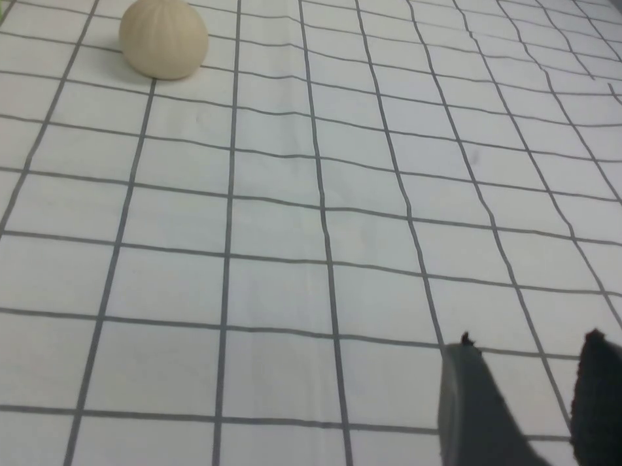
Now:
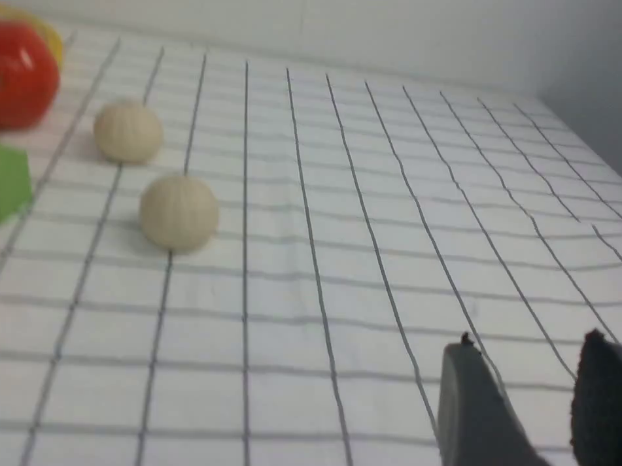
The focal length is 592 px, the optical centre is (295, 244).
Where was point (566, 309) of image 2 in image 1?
[570, 162]
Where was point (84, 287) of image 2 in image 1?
[57, 104]
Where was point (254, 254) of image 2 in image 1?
[246, 90]
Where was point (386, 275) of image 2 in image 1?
[386, 121]
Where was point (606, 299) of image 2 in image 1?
[613, 157]
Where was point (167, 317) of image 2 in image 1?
[147, 141]
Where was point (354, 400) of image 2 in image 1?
[342, 235]
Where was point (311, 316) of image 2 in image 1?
[303, 154]
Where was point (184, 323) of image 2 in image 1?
[165, 147]
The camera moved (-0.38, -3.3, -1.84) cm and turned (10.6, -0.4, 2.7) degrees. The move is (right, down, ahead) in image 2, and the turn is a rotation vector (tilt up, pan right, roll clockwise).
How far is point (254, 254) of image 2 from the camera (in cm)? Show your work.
Match in image 1: (246, 90)
Lens distortion: small
Without the rotation = (246, 90) rotated by (-10.6, 0.4, -2.7) degrees = (247, 205)
Parallax in y = 205 - 254 = -49 px
Pixels from centre = 205 - 244 = -39 px
Depth = (focal length · move down - pixels from centre · move ahead) / parallax = (592 · (-3.3) - (-39) · (-1.84)) / (-49) = (-1953.6 - 71.76) / (-49) = -2025.36 / (-49) = 41.3 cm
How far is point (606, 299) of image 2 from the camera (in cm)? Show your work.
Match in image 1: (613, 157)
Lens distortion: small
Without the rotation = (613, 157) rotated by (-10.6, 0.4, -2.7) degrees = (613, 252)
Parallax in y = 252 - 299 = -47 px
Pixels from centre = 252 - 244 = 8 px
Depth = (focal length · move down - pixels from centre · move ahead) / parallax = (592 · (-3.3) - 8 · (-1.84)) / (-47) = (-1953.6 - (-14.72)) / (-47) = -1938.88 / (-47) = 41.3 cm
